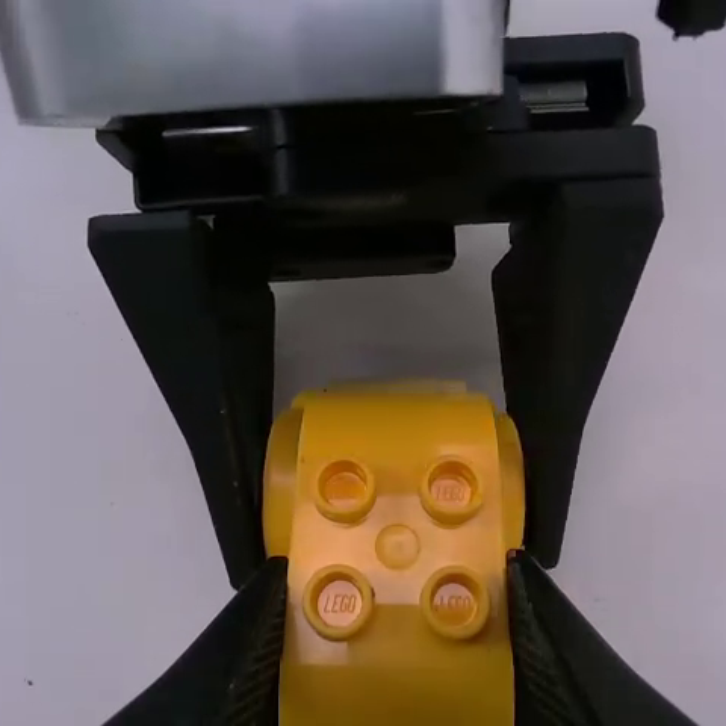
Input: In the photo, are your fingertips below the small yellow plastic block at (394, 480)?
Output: Yes.
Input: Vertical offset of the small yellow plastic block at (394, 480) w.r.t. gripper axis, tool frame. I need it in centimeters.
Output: The TCP, moving up or down in the tool frame to center on the small yellow plastic block, needs to go 1.8 cm up.
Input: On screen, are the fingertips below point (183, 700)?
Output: No.
